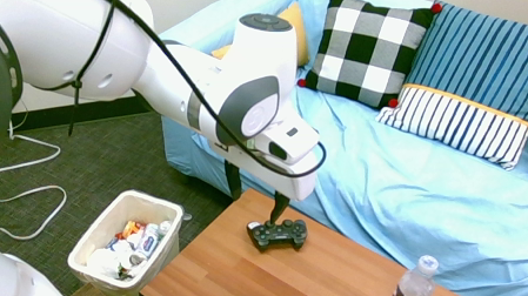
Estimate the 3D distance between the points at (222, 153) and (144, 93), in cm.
22.2
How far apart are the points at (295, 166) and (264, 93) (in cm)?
14.5
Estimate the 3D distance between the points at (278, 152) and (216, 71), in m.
0.159
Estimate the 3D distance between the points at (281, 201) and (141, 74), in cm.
42.5
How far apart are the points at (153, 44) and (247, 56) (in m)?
0.214
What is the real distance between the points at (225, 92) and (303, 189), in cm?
22.2
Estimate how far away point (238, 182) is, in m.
0.816
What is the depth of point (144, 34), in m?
0.351
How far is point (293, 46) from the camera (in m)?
0.580
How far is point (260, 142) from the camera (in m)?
0.660
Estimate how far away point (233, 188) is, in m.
0.826
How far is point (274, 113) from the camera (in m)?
0.588
